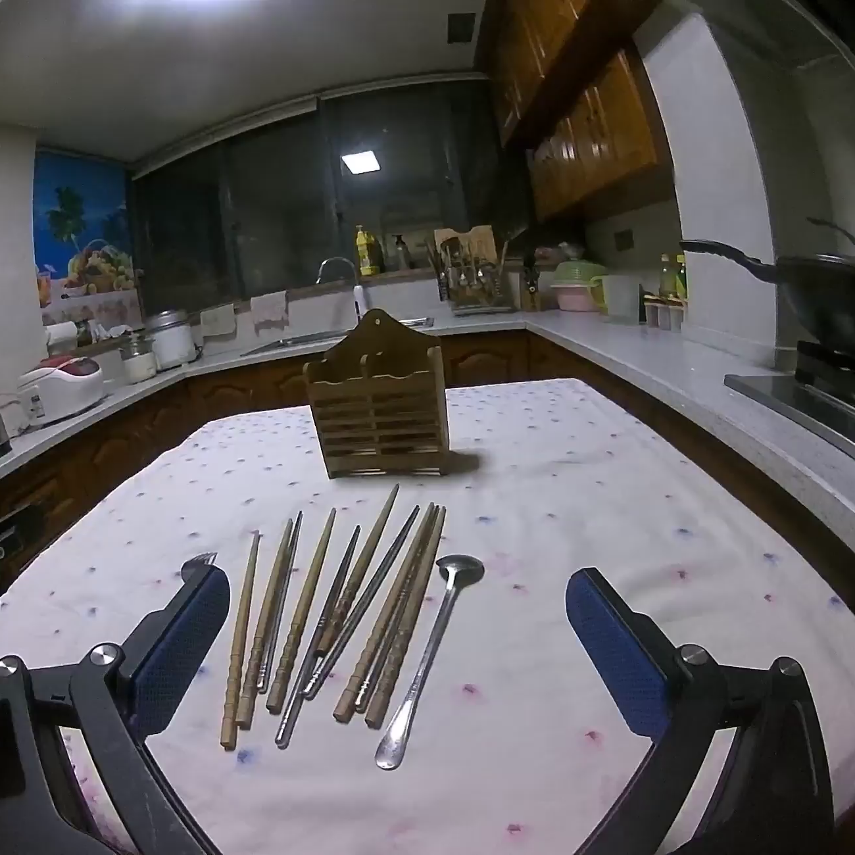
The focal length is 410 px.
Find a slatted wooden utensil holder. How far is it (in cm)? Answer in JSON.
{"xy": [377, 390], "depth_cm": 42.6}
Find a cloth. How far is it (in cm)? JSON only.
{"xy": [519, 755], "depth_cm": 14.8}
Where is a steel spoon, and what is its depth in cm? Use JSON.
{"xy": [461, 571], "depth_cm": 29.1}
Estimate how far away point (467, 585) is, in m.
0.275
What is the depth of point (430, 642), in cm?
23.0
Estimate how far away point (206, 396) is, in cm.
159.7
